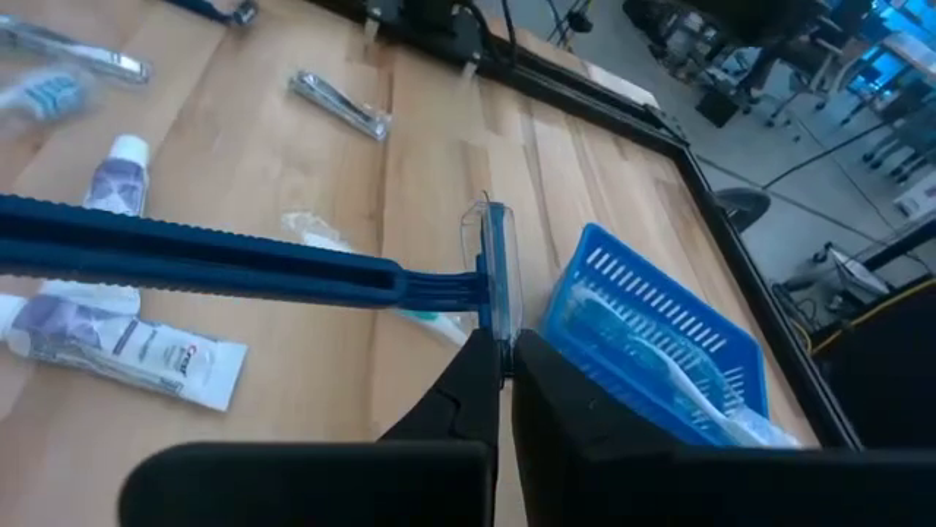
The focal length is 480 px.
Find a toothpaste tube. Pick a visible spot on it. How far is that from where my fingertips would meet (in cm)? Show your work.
Where the fingertips would meet: pixel (509, 347), depth ≈ 10.9 cm
Toothpaste tube: pixel (164, 359), depth ≈ 19.7 cm
Forward = object depth - fingertip depth = 19.7 - 10.9 = 8.8 cm
Right of the fingertips ≈ -13.6 cm
Down from the fingertips ≈ 2.1 cm
Straight-line distance = sqrt(forward^2 + right^2 + down^2) = sqrt(8.8^2 + (-13.6)^2 + 2.1^2) = 16.3 cm
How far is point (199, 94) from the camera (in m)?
0.32
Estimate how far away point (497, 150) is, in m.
0.44
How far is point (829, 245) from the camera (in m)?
2.92
